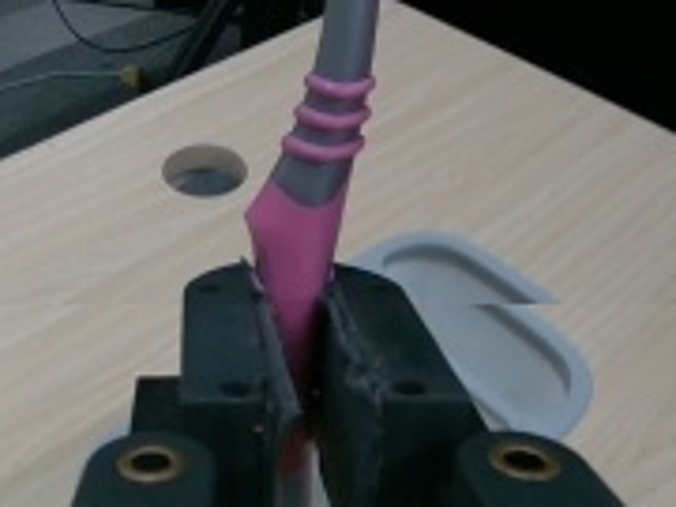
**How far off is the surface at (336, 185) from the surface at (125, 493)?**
4.6 cm

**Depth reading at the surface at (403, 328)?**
9.2 cm

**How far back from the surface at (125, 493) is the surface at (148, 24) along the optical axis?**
184.3 cm

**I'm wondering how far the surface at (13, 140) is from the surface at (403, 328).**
159.0 cm

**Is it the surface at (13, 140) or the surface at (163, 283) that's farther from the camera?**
the surface at (13, 140)

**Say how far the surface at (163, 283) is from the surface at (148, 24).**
164.1 cm

